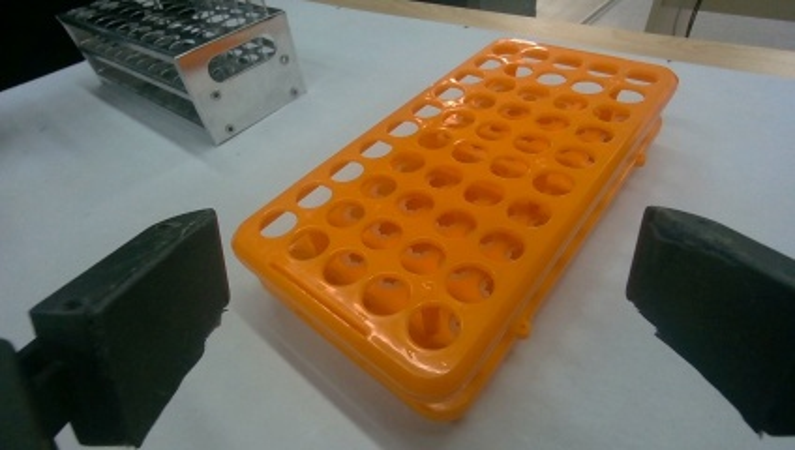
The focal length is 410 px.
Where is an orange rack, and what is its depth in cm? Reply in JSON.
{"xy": [413, 248], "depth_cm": 17.0}
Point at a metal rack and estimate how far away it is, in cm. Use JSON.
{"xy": [199, 53], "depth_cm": 29.5}
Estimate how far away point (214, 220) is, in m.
0.08
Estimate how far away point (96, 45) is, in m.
0.38
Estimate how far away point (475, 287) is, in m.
0.15
